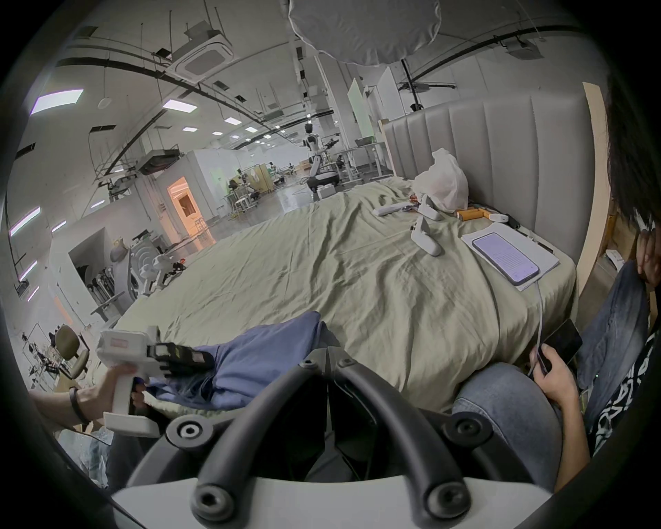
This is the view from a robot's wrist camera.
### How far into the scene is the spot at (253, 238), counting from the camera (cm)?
~92.7 cm

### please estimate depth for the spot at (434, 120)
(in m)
~0.523 m

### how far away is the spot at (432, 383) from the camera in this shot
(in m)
~0.201 m

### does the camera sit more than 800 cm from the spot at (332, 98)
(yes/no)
no

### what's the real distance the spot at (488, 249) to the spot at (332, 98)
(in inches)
~241.8 in

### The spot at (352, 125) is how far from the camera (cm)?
~461.9 cm

